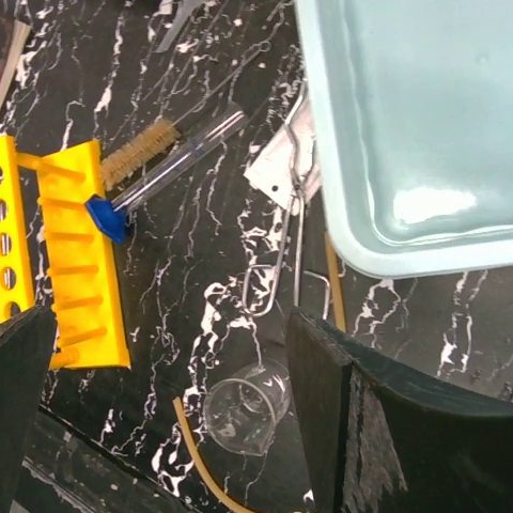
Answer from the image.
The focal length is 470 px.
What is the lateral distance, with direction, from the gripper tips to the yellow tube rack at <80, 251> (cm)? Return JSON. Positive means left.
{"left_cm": 10.3}

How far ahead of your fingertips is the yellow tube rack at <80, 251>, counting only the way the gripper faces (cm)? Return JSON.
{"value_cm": 23.6}

